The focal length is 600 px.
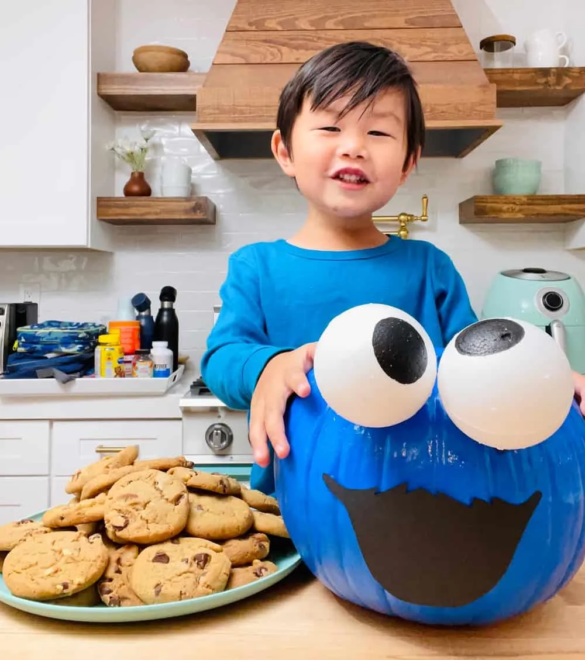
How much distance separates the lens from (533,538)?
405 millimetres

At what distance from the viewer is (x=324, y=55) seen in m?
0.71

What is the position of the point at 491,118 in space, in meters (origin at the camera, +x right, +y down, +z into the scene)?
(0.65, -0.69, 1.96)

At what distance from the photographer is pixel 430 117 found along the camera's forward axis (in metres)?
1.96

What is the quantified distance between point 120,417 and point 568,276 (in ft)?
5.23

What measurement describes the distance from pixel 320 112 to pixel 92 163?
5.78 feet

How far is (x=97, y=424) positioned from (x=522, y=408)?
183 centimetres

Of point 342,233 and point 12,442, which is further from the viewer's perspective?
point 12,442

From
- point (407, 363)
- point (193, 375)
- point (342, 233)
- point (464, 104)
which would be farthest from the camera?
point (193, 375)

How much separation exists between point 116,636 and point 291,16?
2.08 meters

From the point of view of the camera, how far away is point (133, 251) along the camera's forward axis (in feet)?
8.21

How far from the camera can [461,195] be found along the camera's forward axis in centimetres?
249

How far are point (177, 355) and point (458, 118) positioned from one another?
4.32 feet

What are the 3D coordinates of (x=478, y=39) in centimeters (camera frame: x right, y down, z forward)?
(76, -119, 247)

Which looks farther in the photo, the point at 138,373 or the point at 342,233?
the point at 138,373

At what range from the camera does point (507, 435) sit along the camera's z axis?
0.35m

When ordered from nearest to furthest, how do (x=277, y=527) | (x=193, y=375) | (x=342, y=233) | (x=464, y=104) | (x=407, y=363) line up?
(x=407, y=363), (x=277, y=527), (x=342, y=233), (x=464, y=104), (x=193, y=375)

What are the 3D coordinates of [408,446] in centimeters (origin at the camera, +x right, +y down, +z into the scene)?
(8, 8, 40)

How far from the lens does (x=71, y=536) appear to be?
498 millimetres

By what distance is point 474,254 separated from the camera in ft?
8.18

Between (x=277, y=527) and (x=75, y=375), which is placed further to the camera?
(x=75, y=375)

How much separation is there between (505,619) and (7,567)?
1.27 ft

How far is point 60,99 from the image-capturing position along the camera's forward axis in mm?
2145
